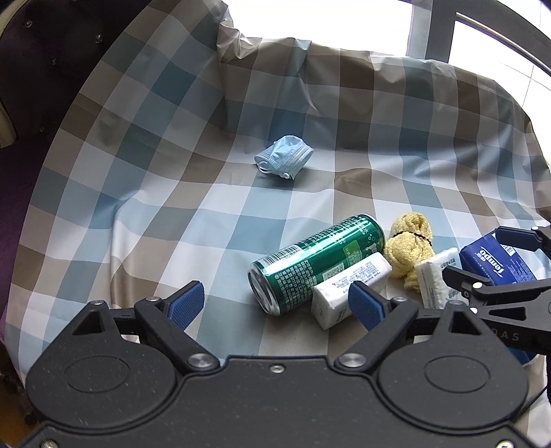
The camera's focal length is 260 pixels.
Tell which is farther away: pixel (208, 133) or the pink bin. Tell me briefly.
I can't answer that: there isn't a pink bin in the photo.
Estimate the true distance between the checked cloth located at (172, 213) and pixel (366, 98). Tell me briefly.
approx 15.2 in
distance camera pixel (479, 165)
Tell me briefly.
Maybe 16.1 in.
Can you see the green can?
Yes.
